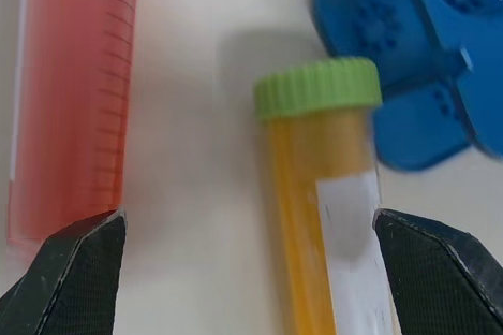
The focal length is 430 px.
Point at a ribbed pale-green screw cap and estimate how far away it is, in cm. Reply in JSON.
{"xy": [344, 82], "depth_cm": 11.2}
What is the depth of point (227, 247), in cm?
13.0
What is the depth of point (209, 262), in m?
0.13
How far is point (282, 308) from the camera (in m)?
0.13
